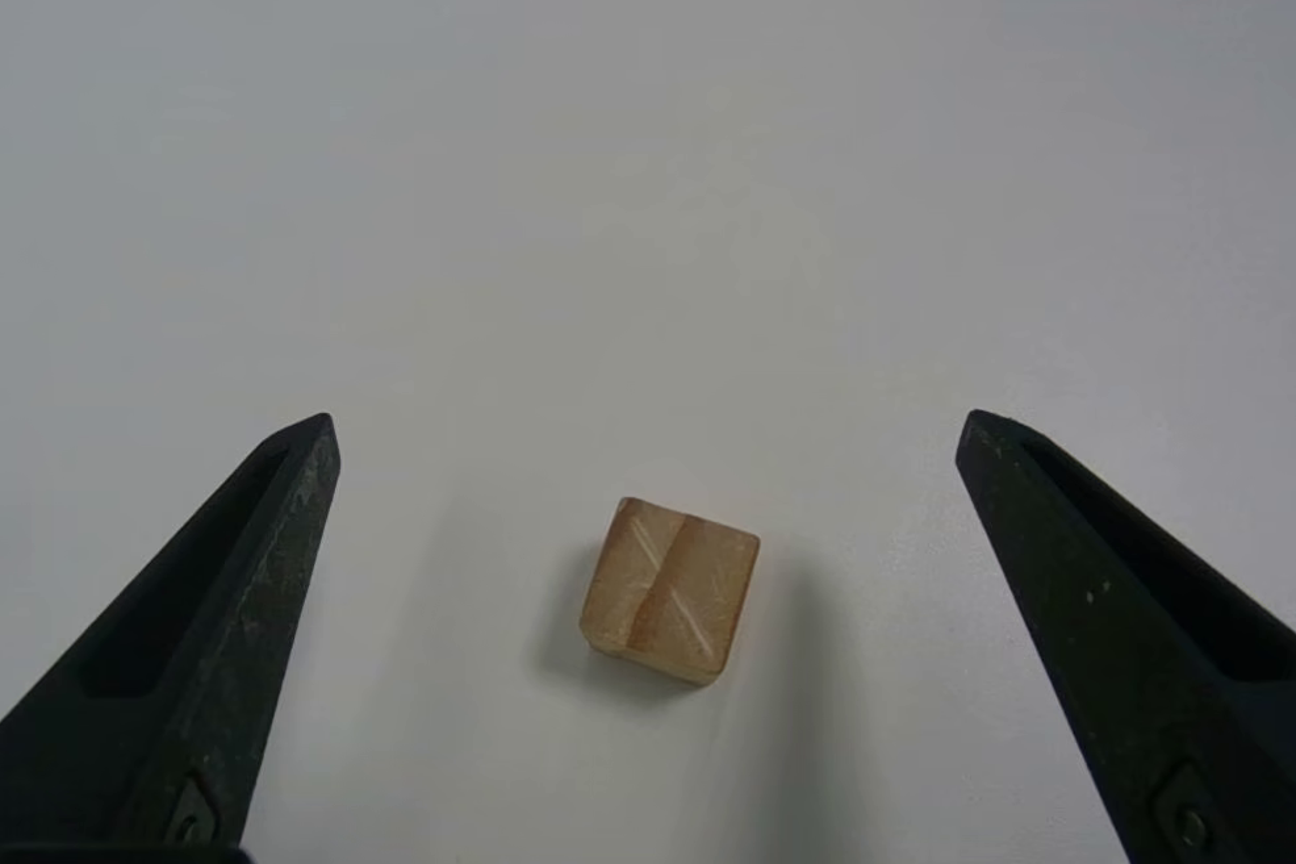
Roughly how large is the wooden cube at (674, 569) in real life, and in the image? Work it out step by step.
Physical size: about 2.6 cm
Opposite edges: (646, 664), (691, 515)
Apparent size = sqrt((691 - 646)^2 + (664 - 515)^2) = 156 px
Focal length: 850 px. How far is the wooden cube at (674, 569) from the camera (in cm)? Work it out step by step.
Distance = focal length * physical size / apparent size = 850 * 2.6 / 156 = 14.2 cm
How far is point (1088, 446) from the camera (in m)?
0.171
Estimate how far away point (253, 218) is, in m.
0.213
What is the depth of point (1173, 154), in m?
0.192
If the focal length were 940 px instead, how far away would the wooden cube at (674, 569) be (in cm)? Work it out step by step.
Distance = focal length * physical size / apparent size = 940 * 2.6 / 156 = 15.7 cm
